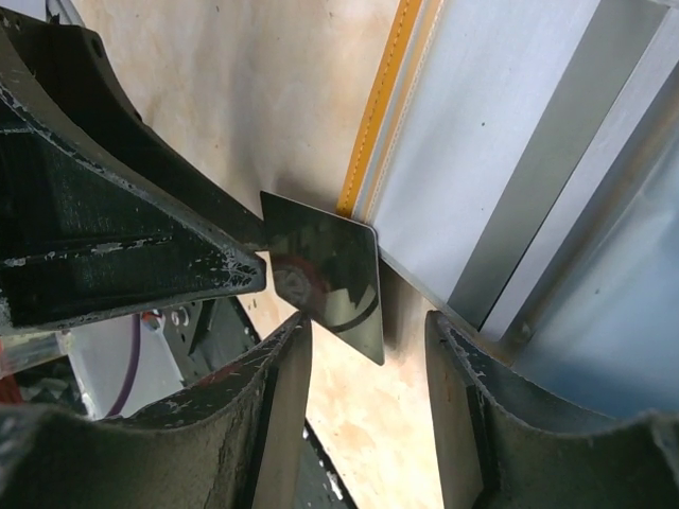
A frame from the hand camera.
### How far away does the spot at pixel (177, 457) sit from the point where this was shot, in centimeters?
I'd estimate 4.8 centimeters.

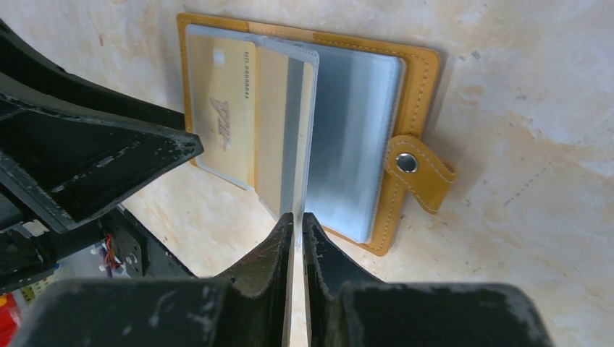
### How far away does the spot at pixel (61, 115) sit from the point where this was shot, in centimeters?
I'd estimate 14.5 centimeters.

